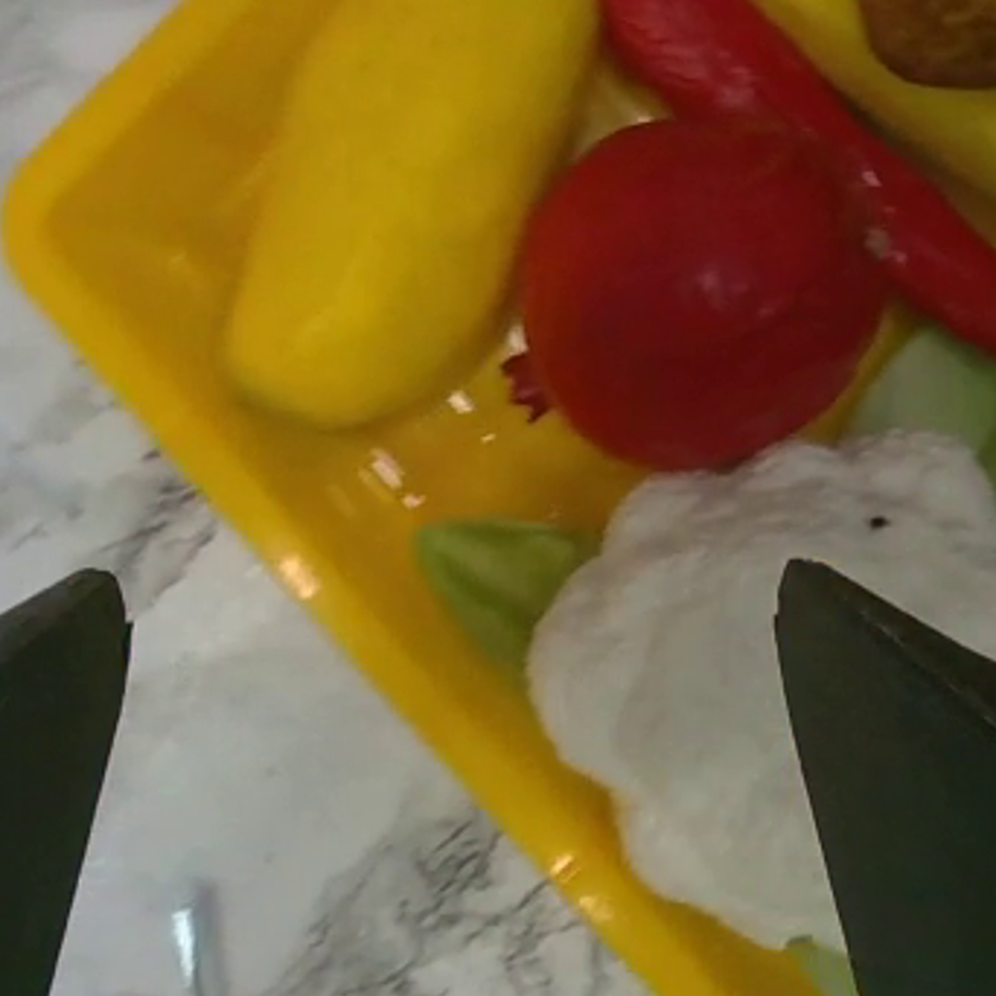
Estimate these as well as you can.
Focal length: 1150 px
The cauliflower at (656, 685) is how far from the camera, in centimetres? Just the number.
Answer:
21.6
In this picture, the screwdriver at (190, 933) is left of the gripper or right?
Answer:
left
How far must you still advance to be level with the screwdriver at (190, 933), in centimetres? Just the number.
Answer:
1.7
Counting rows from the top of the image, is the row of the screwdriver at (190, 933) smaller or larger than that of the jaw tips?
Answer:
larger
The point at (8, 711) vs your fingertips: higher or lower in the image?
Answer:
lower
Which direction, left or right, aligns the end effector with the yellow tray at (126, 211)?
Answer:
left
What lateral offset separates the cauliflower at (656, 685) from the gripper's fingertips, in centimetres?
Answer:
right 3.7
